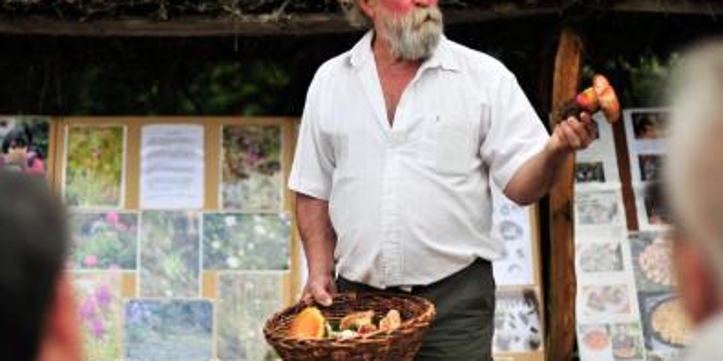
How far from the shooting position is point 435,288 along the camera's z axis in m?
4.05

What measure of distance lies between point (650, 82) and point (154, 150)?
8.87 ft

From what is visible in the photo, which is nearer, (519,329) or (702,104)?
(702,104)

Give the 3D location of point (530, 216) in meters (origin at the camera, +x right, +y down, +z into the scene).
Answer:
(0.86, 0.18, 5.89)

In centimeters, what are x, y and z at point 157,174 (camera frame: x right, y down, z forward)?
(-106, -3, 590)

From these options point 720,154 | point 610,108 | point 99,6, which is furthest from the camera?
point 99,6

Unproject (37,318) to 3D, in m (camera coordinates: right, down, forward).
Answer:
(-0.40, 0.17, 1.40)

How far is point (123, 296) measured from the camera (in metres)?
5.77

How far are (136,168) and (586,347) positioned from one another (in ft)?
8.01

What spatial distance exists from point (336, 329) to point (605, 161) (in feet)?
7.90

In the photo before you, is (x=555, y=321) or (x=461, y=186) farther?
(x=555, y=321)

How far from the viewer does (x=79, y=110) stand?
6.40m

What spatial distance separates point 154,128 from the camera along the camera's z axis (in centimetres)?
595

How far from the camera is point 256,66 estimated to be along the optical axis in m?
6.81

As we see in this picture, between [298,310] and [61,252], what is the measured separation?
8.36 feet

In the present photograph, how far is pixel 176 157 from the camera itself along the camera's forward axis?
592 centimetres

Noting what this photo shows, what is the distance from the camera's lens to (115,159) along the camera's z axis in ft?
19.4

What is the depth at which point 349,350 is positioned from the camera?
11.5 feet

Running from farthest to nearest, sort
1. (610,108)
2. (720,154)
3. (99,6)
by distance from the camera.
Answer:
1. (99,6)
2. (610,108)
3. (720,154)

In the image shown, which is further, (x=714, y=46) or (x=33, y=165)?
(x=33, y=165)

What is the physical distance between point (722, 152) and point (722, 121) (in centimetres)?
4

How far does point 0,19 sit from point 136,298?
153 centimetres

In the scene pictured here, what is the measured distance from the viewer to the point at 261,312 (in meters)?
5.75
